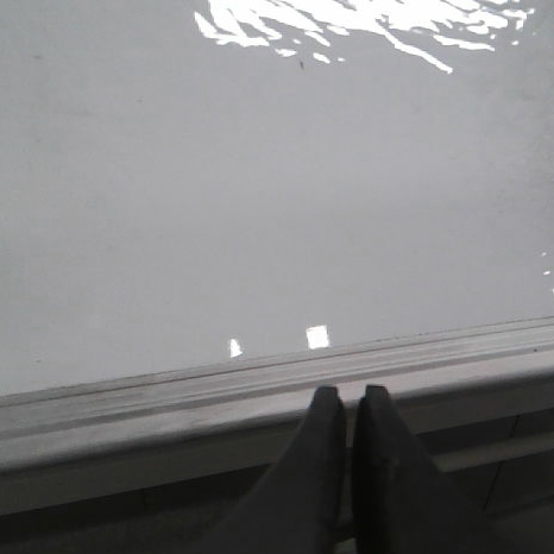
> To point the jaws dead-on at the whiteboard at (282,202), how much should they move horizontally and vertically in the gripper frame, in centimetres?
The gripper should go 2.1 cm to the left and 2.6 cm up.
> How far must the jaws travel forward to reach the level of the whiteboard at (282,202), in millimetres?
Still 78 mm.
